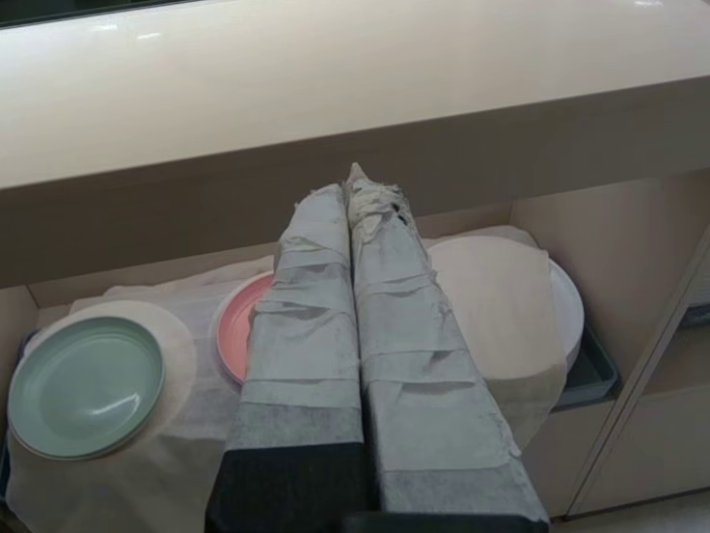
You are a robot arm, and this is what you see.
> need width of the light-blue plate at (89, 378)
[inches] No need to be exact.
Something like 7 inches.
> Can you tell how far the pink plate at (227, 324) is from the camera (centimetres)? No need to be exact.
The camera is 81 centimetres from the pink plate at (227, 324).
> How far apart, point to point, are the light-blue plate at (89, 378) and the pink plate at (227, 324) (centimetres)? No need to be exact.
About 19 centimetres, straight-line.
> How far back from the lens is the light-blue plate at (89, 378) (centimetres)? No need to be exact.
It's about 77 centimetres away.
